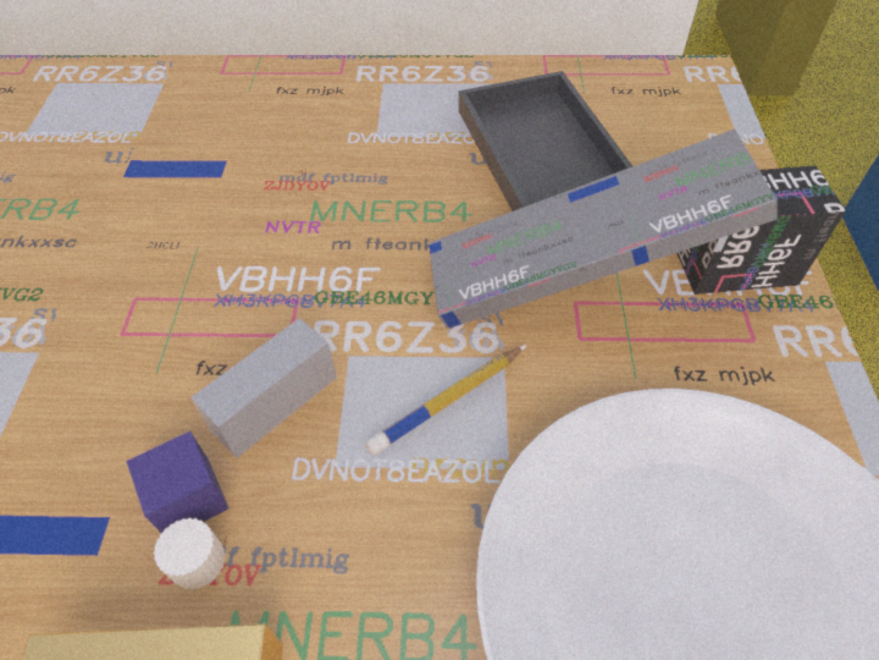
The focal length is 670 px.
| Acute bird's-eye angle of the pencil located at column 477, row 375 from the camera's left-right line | 37° |
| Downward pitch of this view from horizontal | 53° |
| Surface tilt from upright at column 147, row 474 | 90° |
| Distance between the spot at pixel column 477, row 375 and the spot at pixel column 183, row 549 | 17.7 centimeters |
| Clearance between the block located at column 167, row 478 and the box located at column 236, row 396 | 1.1 centimeters |
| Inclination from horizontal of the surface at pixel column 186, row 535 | 0° |
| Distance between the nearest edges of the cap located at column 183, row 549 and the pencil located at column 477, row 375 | 8.7 centimeters |
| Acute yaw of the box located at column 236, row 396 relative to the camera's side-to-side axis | 46° |
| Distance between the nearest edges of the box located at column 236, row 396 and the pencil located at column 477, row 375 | 4.5 centimeters |
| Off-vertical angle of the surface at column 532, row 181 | 90° |
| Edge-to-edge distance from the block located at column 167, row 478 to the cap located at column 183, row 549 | 0.4 centimeters |
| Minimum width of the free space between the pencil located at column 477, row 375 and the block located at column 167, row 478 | 7.7 centimeters |
